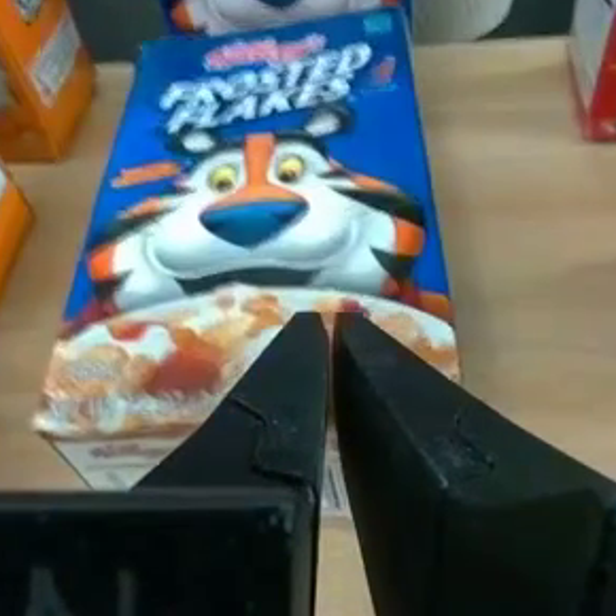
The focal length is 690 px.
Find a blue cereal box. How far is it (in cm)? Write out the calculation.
Location: (262, 221)
Edge pixels: (74, 274), (434, 215)
Apparent size = √((434 − 74)² + (274 − 215)²) = 365 px
Physical size ≈ 7.1 cm
Distance from the camera = focal length × physical size / apparent size = 690 × 7.1 / 365 = 13.4 cm
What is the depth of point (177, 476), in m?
0.06
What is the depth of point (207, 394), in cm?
11.4
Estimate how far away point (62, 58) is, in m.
0.22
